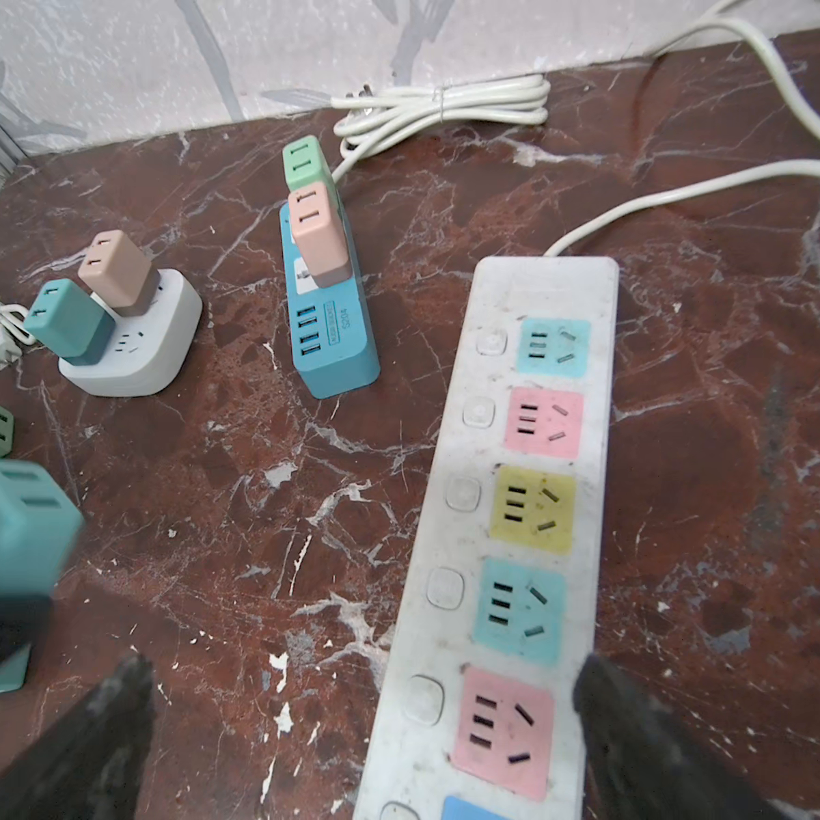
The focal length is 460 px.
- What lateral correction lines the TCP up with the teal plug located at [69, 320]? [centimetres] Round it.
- 20 centimetres left.
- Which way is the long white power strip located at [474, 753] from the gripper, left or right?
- Right.
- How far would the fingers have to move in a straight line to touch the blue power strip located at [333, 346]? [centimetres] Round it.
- Roughly 21 centimetres.
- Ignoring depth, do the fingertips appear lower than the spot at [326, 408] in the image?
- Yes.
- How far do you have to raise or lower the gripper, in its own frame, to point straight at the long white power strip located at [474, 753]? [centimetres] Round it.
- 10 centimetres down.
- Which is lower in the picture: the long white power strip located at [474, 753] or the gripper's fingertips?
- The long white power strip located at [474, 753].
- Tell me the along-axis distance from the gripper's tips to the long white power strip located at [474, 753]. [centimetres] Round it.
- Roughly 4 centimetres.
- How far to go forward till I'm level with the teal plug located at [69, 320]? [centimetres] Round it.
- Roughly 26 centimetres.
